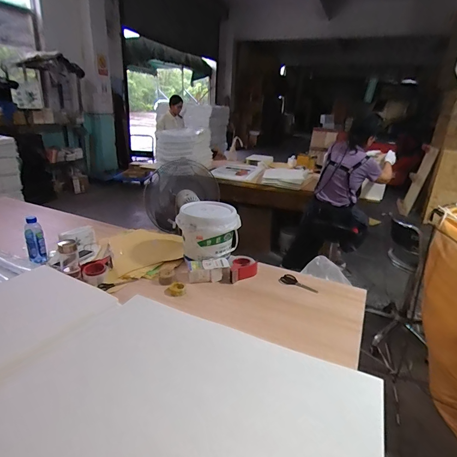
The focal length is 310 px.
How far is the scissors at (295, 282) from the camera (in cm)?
133.6
